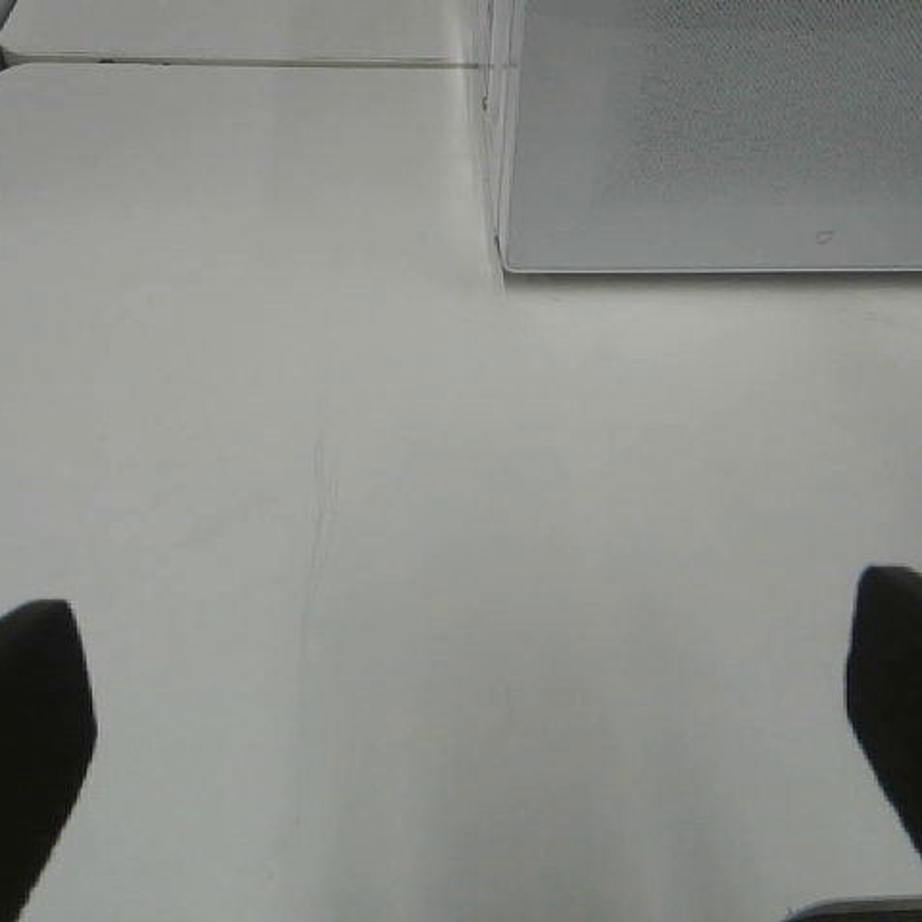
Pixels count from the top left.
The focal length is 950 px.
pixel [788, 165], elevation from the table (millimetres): 78
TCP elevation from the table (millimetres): 242
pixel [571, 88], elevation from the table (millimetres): 124
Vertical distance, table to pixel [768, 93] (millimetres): 117
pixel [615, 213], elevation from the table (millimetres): 51
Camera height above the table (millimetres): 354
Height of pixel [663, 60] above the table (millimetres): 136
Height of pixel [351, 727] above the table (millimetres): 0
